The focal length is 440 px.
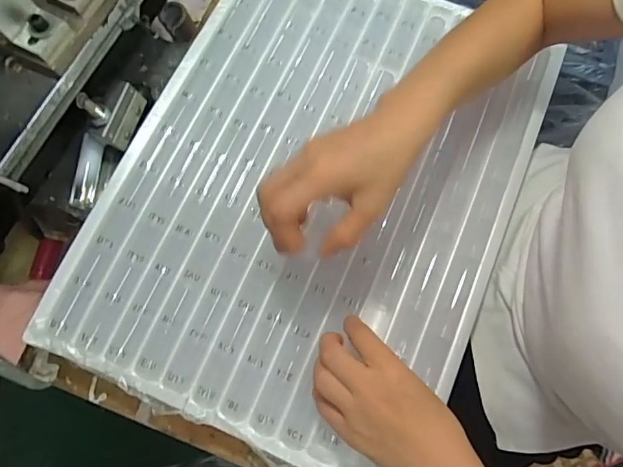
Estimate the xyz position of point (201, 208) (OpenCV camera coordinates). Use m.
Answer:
(-0.098, -0.023, 0.400)

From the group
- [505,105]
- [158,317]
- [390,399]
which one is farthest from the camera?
[505,105]

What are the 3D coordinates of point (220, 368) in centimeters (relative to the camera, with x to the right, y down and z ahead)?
(-7.4, 11.0, 36.9)

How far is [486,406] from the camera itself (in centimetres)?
41.9

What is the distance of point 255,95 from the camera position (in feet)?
1.387

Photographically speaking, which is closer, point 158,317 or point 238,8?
point 158,317

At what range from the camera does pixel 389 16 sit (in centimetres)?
44.2

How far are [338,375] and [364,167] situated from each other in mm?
144

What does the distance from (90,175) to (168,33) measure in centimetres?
25.3

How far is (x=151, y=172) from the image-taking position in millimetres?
401

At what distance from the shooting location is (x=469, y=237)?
39.5 centimetres

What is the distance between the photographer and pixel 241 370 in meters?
0.369

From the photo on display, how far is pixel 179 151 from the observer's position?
40.6 centimetres

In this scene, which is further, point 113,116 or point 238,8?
point 238,8

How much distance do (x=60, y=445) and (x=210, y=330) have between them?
0.878 m

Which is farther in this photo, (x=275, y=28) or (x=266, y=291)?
(x=275, y=28)

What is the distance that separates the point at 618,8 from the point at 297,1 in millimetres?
289

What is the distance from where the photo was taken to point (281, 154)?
409 millimetres

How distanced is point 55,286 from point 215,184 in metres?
0.157

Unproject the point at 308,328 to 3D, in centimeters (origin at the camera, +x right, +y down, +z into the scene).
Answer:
(-0.2, 8.0, 37.8)

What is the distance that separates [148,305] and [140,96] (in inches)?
7.62

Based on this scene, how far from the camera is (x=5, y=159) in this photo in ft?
1.038

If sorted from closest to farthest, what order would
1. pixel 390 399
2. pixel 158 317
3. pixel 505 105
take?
1. pixel 390 399
2. pixel 158 317
3. pixel 505 105
